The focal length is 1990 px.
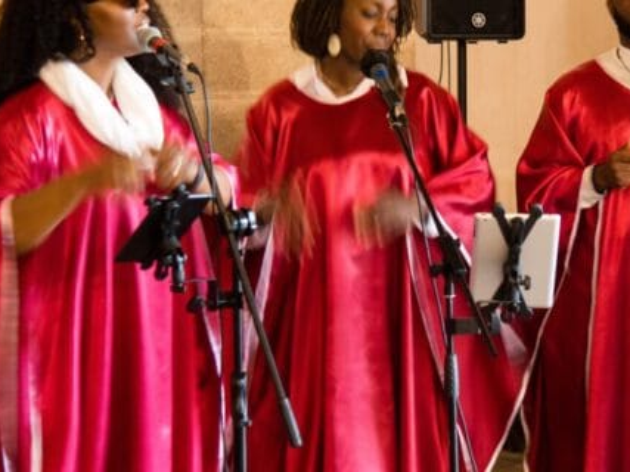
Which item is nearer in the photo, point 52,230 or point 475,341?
point 52,230

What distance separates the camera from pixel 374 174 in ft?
16.7

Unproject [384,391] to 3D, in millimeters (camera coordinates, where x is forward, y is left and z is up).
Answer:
(5190, -181, -406)

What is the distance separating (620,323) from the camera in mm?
5405

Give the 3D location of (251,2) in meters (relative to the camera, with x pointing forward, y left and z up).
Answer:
(6.62, 0.21, 0.78)

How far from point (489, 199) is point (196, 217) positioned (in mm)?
1363

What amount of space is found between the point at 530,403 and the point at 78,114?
1.90 meters

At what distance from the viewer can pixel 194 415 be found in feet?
14.7

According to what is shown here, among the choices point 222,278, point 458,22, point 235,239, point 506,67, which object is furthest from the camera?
point 506,67

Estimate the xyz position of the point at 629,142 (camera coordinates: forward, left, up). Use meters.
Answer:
(5.28, -0.84, 0.25)

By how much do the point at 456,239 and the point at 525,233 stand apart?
165 millimetres

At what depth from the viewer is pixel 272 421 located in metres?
5.22

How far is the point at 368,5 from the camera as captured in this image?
5.15 meters

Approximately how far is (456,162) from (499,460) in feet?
6.60

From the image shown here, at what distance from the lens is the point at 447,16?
577 cm

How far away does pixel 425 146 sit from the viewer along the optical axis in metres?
5.18

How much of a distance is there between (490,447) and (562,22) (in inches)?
82.3

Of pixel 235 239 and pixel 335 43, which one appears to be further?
pixel 335 43

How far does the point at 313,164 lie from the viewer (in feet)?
16.7

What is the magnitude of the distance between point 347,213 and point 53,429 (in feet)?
3.84

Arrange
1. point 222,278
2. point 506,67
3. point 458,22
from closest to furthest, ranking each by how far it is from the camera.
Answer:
1. point 222,278
2. point 458,22
3. point 506,67

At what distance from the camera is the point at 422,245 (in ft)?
16.9
